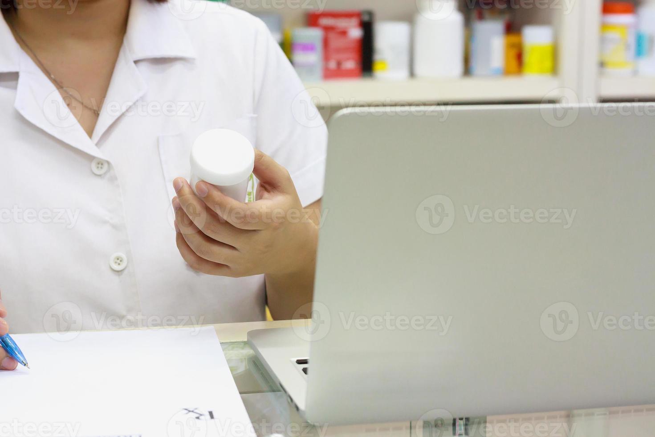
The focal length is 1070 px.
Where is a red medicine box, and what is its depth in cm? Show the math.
Pixel: (340, 42)
Endpoints: (333, 10), (347, 78)
Size in the image = √((347 - 333)² + (78 - 10)²) = 69 px
Actual size ≈ 10.3 cm
Distance from the camera = focal length × actual size / size in the image = 1070 × 10.3 / 69 = 159.7 cm
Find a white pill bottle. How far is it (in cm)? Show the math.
Pixel: (222, 162)
Endpoints: (201, 133), (247, 193)
Size in the image = √((247 - 201)² + (193 - 133)²) = 76 px
Actual size ≈ 5.0 cm
Distance from the camera = focal length × actual size / size in the image = 1070 × 5.0 / 76 = 70.4 cm
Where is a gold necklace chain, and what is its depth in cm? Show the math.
Pixel: (51, 74)
Endpoints: (6, 20), (95, 116)
Size in the image = √((95 - 6)² + (116 - 20)²) = 131 px
Actual size ≈ 12.0 cm
Distance from the camera = focal length × actual size / size in the image = 1070 × 12.0 / 131 = 98.0 cm
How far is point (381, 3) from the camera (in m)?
1.685
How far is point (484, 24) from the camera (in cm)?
163.8
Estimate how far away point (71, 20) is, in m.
0.985
